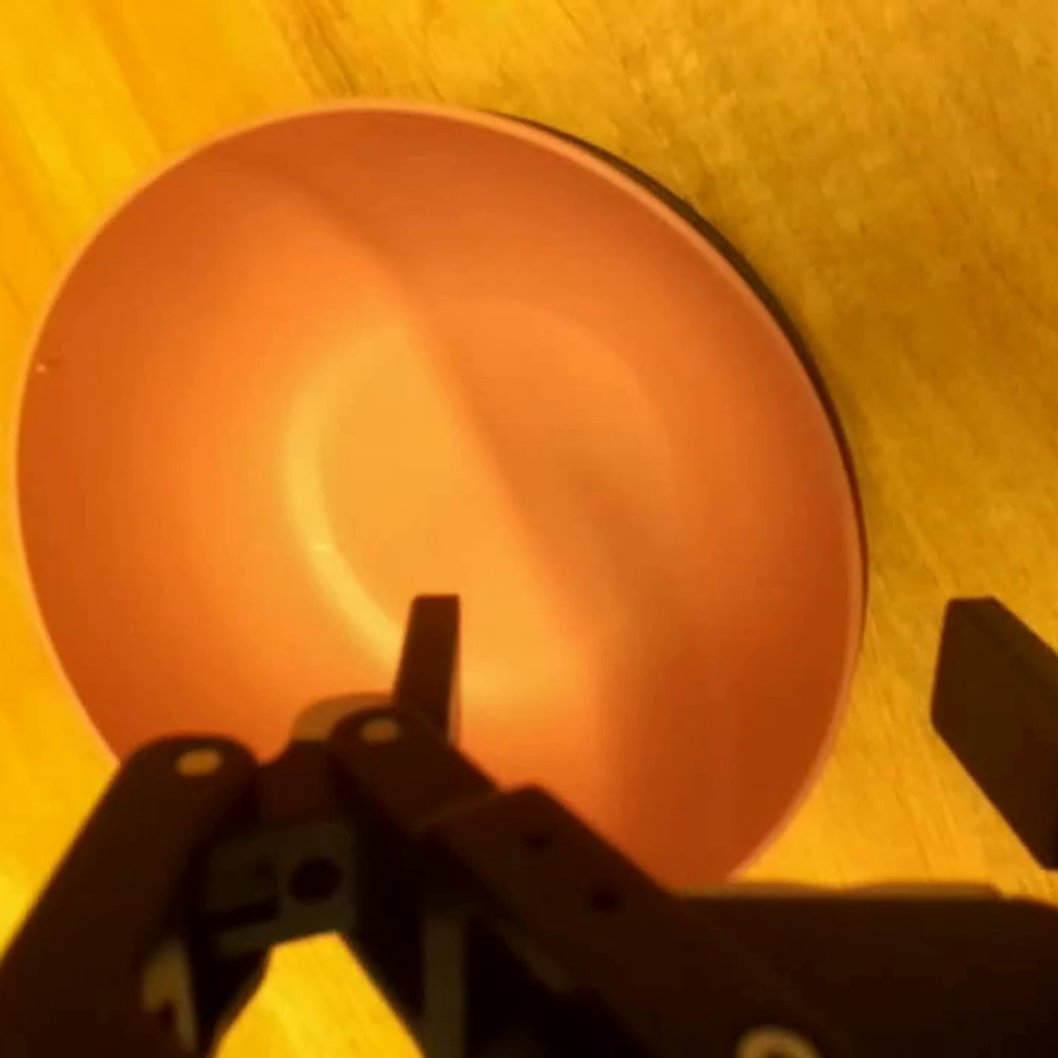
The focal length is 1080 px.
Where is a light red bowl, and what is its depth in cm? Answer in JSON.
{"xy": [415, 376], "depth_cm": 27.0}
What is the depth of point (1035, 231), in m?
0.221
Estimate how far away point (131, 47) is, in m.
0.280
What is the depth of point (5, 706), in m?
0.367
